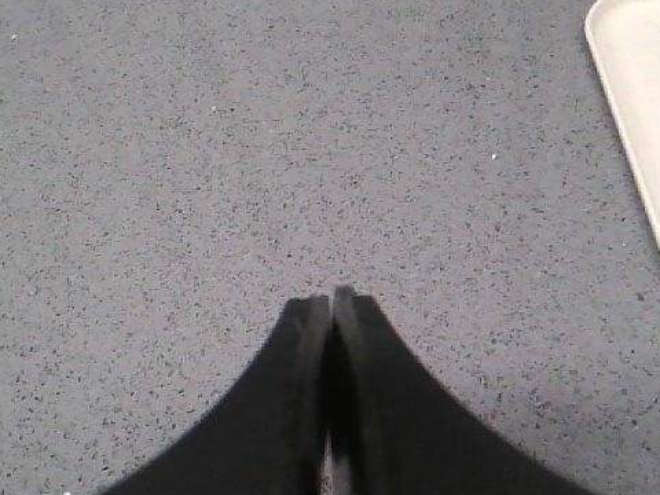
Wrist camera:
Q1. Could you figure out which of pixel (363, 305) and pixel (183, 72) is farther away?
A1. pixel (183, 72)

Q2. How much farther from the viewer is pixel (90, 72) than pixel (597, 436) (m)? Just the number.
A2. 0.187

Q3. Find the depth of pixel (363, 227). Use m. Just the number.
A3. 0.384

